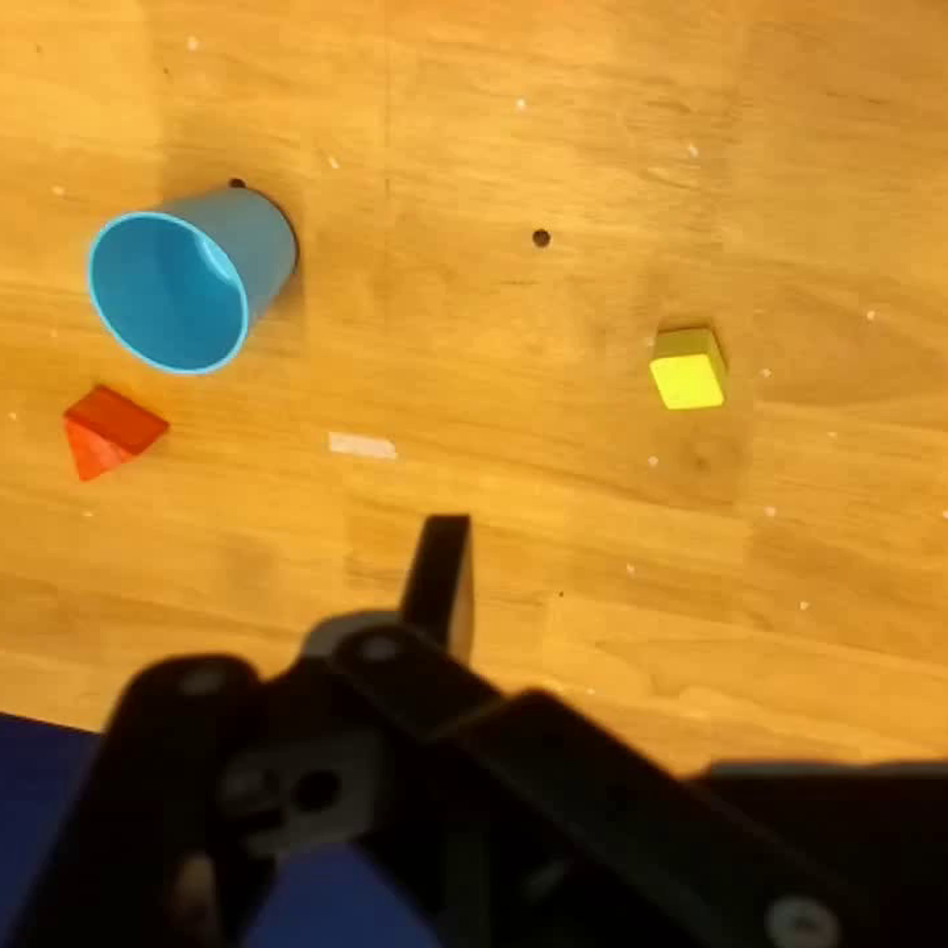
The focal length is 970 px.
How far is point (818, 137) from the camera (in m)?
0.437
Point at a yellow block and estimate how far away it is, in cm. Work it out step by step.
Position in the image: (689, 370)
Edges: (684, 329), (691, 408)
Apparent size = sqrt((691 - 684)^2 + (408 - 329)^2) = 79 px
Physical size: about 4.0 cm
Distance from the camera = focal length * physical size / apparent size = 970 * 4.0 / 79 = 49.1 cm
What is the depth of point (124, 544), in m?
0.647
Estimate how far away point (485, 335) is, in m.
0.517
